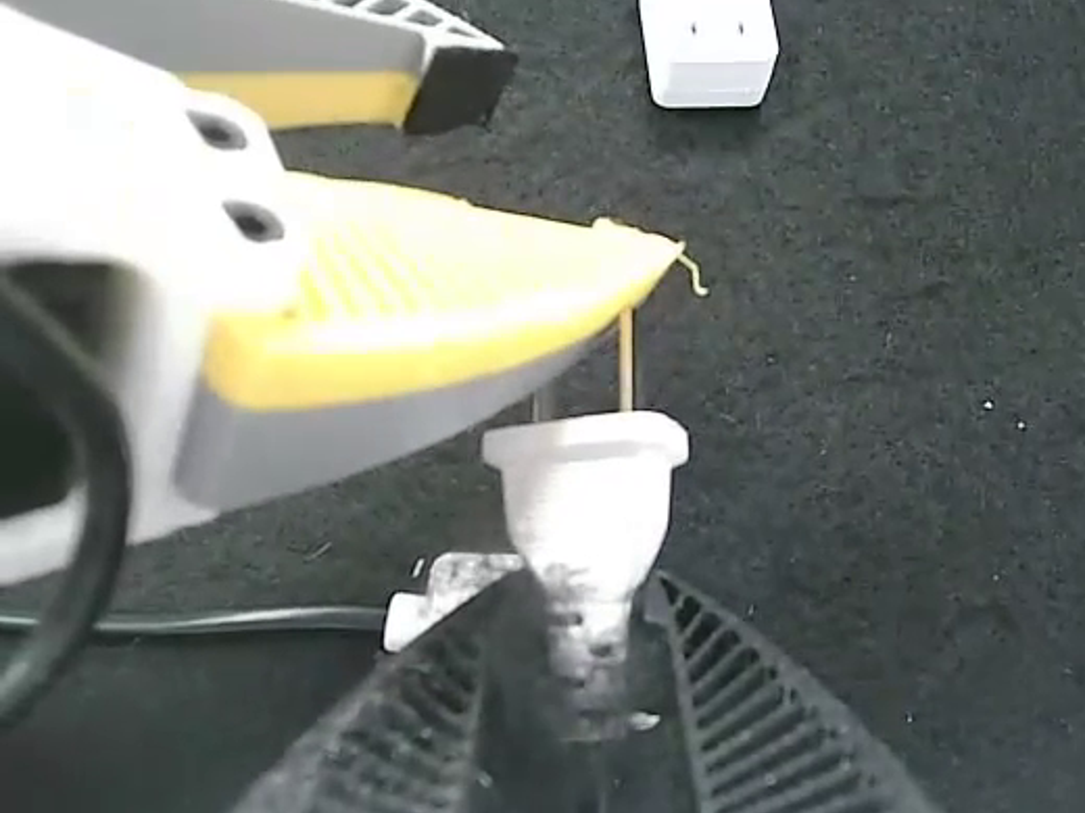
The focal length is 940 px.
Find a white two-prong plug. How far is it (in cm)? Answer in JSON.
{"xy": [585, 478], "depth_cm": 11.3}
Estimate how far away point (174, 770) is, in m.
0.185
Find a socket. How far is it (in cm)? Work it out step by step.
Position in the image: (710, 40)
Opposite edges: (643, 48), (779, 48)
Apparent size = 779 - 643 = 136 px
Physical size: about 3.5 cm
Depth = focal length * physical size / apparent size = 940 * 3.5 / 136 = 24.2 cm
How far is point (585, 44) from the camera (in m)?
0.246
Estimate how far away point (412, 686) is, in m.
0.103
